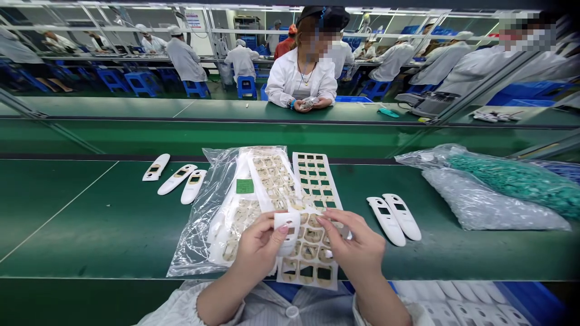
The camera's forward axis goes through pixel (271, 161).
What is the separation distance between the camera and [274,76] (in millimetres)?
860

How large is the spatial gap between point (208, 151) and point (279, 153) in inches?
8.99

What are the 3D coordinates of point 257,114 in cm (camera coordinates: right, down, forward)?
(-10.0, -45.4, 103.4)

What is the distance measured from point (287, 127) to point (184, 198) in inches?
41.29

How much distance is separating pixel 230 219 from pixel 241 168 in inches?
7.01

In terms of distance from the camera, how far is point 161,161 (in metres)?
0.460

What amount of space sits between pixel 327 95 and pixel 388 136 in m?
0.991

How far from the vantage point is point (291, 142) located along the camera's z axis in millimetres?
1296

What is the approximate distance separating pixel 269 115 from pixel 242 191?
85.0cm

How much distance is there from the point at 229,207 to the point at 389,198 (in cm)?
41.9

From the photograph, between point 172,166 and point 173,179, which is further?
point 172,166

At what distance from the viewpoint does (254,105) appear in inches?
39.93

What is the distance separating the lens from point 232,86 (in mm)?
3368

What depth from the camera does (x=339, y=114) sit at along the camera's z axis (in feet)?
2.898

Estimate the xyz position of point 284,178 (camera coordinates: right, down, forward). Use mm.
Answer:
(39, 66, 407)

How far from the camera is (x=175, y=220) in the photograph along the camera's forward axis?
1.103 ft

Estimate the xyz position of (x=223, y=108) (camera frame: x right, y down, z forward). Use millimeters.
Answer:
(-335, -493, 994)

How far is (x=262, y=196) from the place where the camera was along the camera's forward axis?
1.165ft

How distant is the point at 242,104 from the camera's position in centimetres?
99.1
